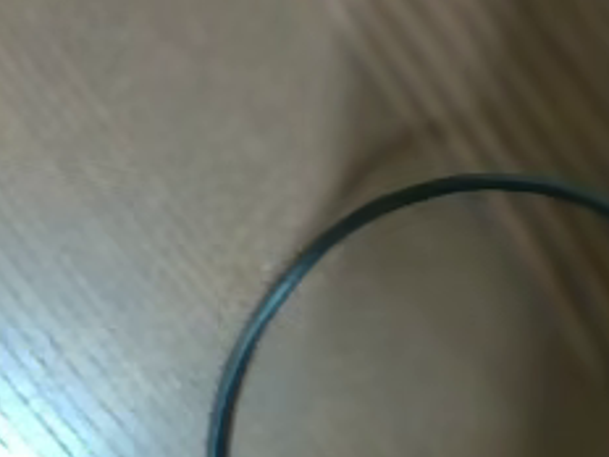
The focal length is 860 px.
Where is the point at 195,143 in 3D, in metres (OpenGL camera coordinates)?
(-0.033, 0.025, -0.259)

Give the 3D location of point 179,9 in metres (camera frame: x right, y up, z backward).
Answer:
(-0.037, 0.065, -0.260)

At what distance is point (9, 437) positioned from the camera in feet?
0.82

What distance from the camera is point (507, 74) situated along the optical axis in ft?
0.89

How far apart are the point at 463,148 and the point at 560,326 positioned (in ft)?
0.21

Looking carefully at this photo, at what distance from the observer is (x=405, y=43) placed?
10.56 inches

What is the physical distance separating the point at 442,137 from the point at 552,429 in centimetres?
9.9

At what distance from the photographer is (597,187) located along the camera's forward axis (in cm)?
27.4

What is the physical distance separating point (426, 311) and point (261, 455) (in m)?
0.07

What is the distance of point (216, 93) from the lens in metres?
0.26

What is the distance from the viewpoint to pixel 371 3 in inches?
10.53

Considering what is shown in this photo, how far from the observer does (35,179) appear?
25.3cm

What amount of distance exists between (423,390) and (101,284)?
10.4 centimetres

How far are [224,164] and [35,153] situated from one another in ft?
0.18

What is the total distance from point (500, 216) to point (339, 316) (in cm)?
6.0

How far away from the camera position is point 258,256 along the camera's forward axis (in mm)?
260

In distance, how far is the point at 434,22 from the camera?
0.27m

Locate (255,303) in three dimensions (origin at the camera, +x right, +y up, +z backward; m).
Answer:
(-0.015, -0.023, -0.260)
